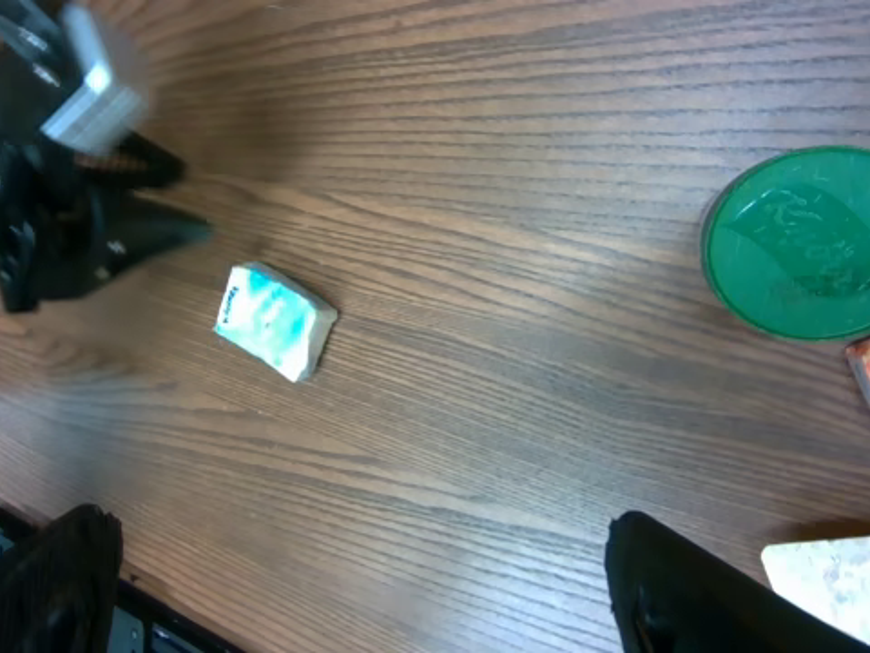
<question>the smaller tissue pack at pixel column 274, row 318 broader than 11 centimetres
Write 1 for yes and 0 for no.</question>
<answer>0</answer>
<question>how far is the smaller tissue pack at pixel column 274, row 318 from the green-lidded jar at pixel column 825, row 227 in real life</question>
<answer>28.3 centimetres</answer>
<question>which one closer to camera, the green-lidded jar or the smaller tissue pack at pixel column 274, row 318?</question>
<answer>the green-lidded jar</answer>
